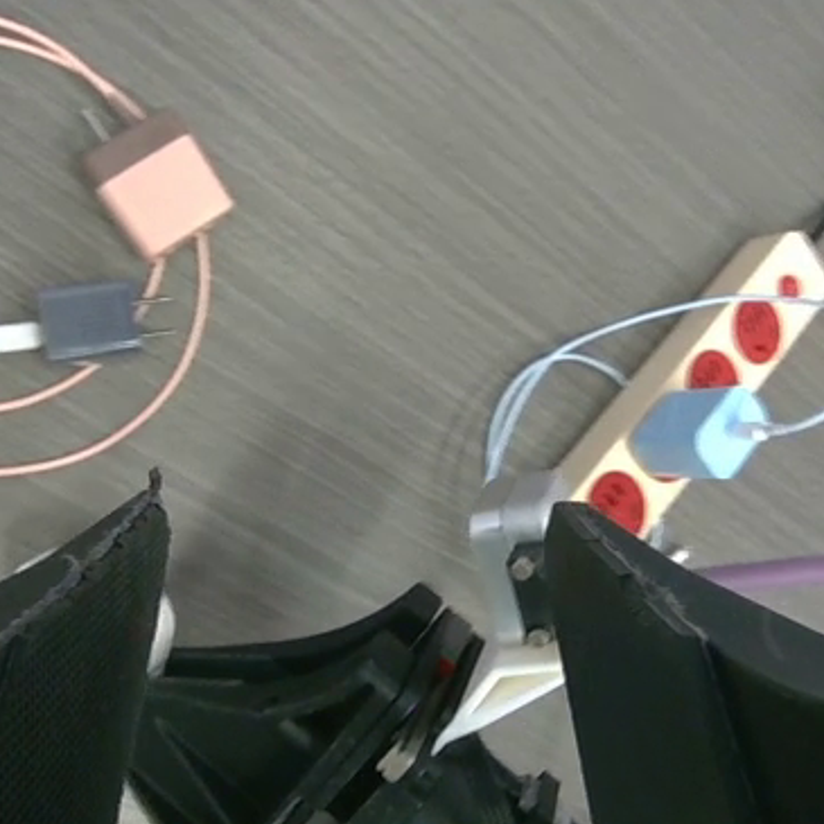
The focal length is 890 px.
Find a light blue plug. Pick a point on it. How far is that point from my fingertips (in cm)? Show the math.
Where the fingertips would meet: pixel (363, 519), depth ≈ 14.9 cm
Light blue plug: pixel (694, 430), depth ≈ 38.8 cm
Forward = object depth - fingertip depth = 38.8 - 14.9 = 23.9 cm
Right of the fingertips ≈ 13.9 cm
Down from the fingertips ≈ -1.0 cm
Straight-line distance = sqrt(forward^2 + right^2 + down^2) = sqrt(23.9^2 + 13.9^2 + (-1.0)^2) = 27.7 cm
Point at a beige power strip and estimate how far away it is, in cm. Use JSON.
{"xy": [730, 344], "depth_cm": 45.8}
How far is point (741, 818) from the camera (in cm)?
7.7
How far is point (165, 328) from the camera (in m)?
0.358
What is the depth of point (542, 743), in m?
0.432
